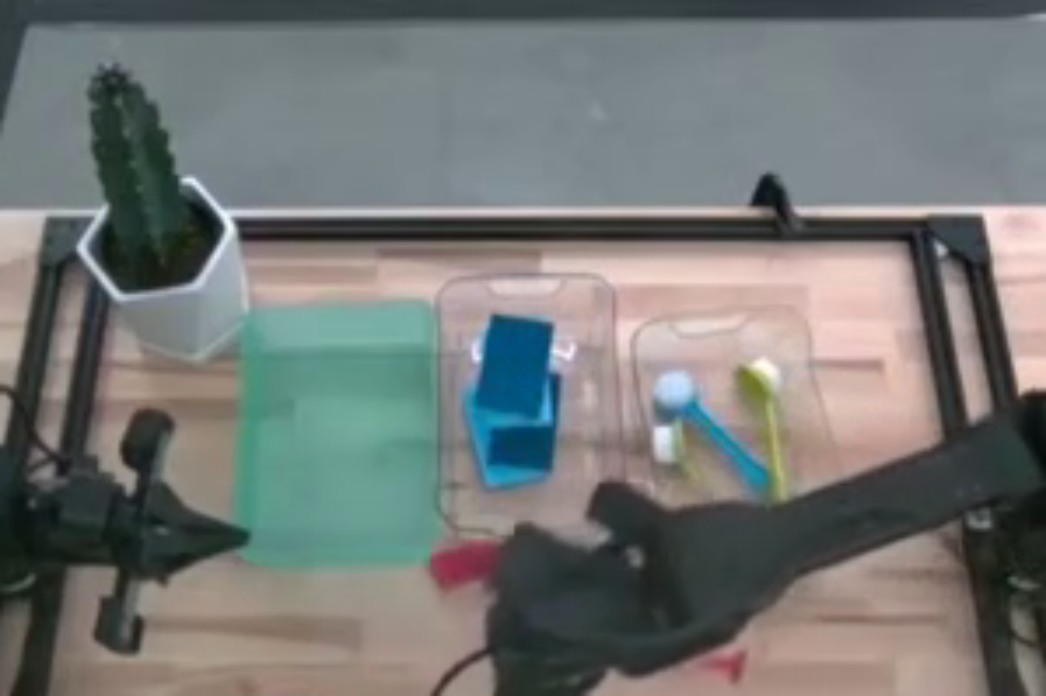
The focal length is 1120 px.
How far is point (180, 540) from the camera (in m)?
0.853
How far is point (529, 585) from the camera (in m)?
0.758
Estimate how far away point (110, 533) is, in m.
0.841
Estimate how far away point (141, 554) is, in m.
0.833
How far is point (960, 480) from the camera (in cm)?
63.5
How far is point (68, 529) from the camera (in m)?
0.791
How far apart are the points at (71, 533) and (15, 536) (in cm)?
8.2
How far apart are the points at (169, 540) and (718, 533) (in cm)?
43.1
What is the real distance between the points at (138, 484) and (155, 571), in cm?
6.9
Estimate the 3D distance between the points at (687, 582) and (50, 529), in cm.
48.9
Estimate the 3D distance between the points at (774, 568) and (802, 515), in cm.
3.7
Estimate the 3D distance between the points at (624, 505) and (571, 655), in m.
0.175
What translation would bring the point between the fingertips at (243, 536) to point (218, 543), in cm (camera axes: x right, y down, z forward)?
-1.7, 0.4, -1.0
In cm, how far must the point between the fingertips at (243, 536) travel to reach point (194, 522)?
3.9
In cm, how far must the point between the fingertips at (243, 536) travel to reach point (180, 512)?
5.2
